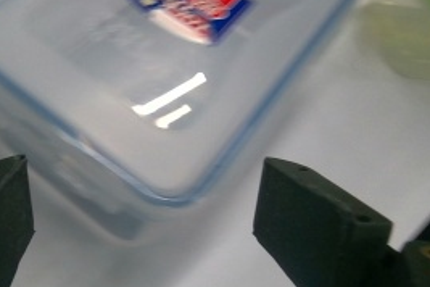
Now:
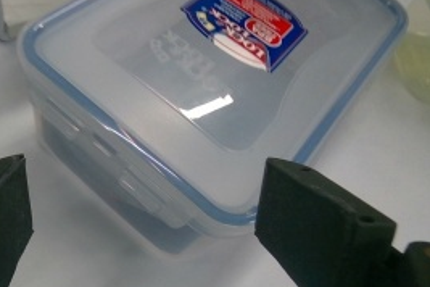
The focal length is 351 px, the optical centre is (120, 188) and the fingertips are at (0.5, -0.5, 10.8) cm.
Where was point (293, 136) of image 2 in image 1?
[238, 107]
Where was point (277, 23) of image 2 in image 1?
out of view
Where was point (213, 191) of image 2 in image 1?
[148, 174]
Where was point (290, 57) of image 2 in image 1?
[237, 30]
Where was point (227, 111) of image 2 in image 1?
[166, 90]
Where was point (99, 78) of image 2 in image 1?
[29, 63]
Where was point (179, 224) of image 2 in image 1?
[114, 210]
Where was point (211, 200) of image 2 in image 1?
[147, 184]
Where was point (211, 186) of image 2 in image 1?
[147, 169]
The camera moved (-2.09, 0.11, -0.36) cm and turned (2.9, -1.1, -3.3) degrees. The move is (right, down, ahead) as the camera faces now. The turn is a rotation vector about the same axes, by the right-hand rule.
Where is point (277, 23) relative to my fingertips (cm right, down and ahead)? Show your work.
In image 1: out of view, so can't triangulate
Depth ≈ 16.9 cm
Right of the camera ≈ 7.6 cm
Down from the camera ≈ -8.1 cm
From the fingertips = (right, down, depth) - fingertips = (7.6, -8.1, 16.9) - (0.5, -0.5, 10.8) = (7.1, -7.6, 6.1) cm
Would the fingertips close on that exact spot? no
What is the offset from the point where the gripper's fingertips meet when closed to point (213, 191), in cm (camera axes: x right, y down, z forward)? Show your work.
In image 1: (148, 174)
Lens distortion: small
Corrected for the turn = (148, 174) rotated by (-2.9, 1.1, 3.3) degrees = (155, 194)
Shift in x = 155 - 213 = -58 px
Pixels from centre = 155 - 120 = 35 px
Depth = (focal length × move right - pixels from centre × move ahead) / shift = (351 × (-2.09) - 35 × (-0.36)) / (-58) = (-733.59 - (-12.6)) / (-58) = -720.99 / (-58) = 12.4 cm
Right of the camera = (x - centre x) × depth / focal length = (213 - 120) × 12.4 / 351 = 3.3 cm
Down from the camera = (y - centre y) × depth / focal length = (191 - 188) × 12.4 / 351 = 0.1 cm
From the fingertips = (right, down, depth) - fingertips = (3.3, 0.1, 12.4) - (0.5, -0.5, 10.8) = (2.8, 0.6, 1.6) cm
Would the fingertips close on that exact spot? maybe
